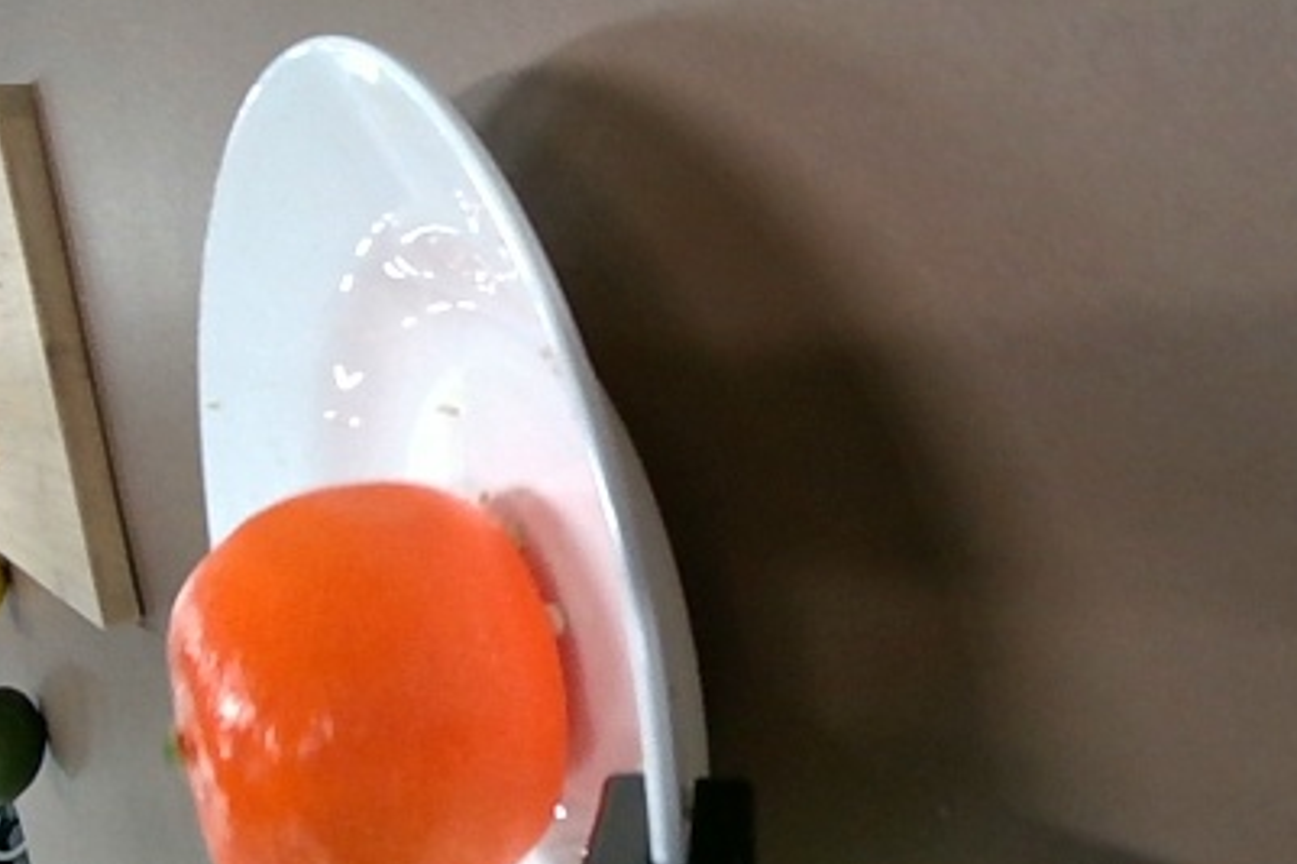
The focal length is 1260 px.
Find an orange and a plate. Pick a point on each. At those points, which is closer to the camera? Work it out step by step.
Orange: at (363, 661), depth ≈ 19.0 cm
Plate: at (386, 331), depth ≈ 24.4 cm
Comparison: 19.0 < 24.4
Answer: orange
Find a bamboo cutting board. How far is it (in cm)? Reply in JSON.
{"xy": [46, 490], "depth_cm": 59.3}
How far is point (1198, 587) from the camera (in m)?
0.14
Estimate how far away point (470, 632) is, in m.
0.20
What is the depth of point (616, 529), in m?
0.14
